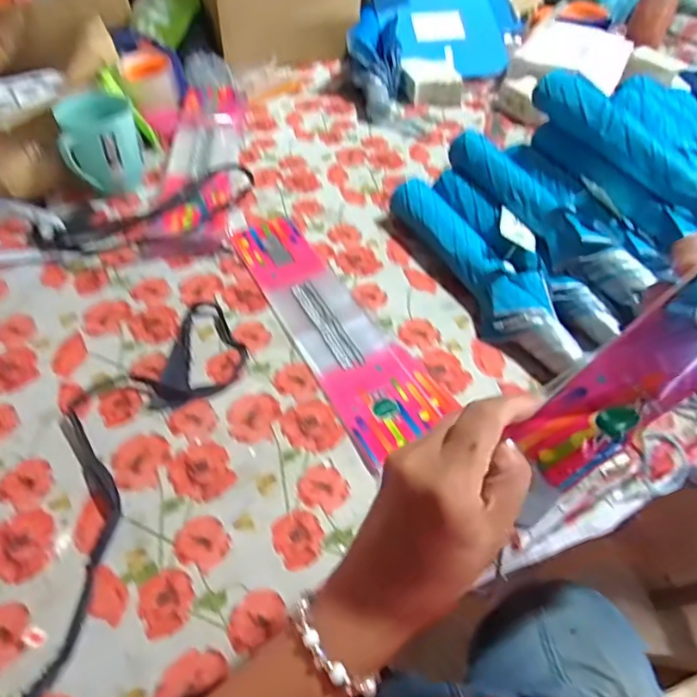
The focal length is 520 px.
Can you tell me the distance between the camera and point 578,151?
1.852ft

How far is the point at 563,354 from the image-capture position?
469 millimetres

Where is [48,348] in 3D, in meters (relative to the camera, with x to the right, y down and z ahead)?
(-0.285, 0.000, 0.486)

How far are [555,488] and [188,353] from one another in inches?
13.62

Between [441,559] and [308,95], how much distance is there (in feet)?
2.657

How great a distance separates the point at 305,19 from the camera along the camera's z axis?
33.83 inches

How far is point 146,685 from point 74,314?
345 millimetres

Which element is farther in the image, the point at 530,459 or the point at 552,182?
the point at 552,182

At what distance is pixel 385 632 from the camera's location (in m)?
0.252

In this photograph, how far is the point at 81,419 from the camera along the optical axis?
1.426ft

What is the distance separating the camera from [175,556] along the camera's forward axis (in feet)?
1.215

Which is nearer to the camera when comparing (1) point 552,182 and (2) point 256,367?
(2) point 256,367

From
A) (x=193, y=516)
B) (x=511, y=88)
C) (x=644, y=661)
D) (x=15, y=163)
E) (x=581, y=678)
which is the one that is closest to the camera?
(x=193, y=516)

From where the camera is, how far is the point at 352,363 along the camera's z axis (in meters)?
0.487

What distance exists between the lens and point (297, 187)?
2.215 ft

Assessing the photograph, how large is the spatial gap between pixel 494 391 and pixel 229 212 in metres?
0.375

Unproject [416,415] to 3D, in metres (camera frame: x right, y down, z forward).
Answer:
(0.058, 0.058, 0.452)

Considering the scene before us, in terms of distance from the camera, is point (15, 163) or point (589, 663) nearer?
point (589, 663)

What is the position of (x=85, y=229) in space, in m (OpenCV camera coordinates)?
(-0.310, -0.140, 0.601)

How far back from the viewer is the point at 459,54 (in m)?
0.943

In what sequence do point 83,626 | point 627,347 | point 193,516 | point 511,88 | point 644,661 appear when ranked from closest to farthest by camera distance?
point 627,347 < point 83,626 < point 193,516 < point 644,661 < point 511,88

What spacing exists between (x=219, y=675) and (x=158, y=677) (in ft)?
0.122

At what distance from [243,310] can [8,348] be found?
222mm
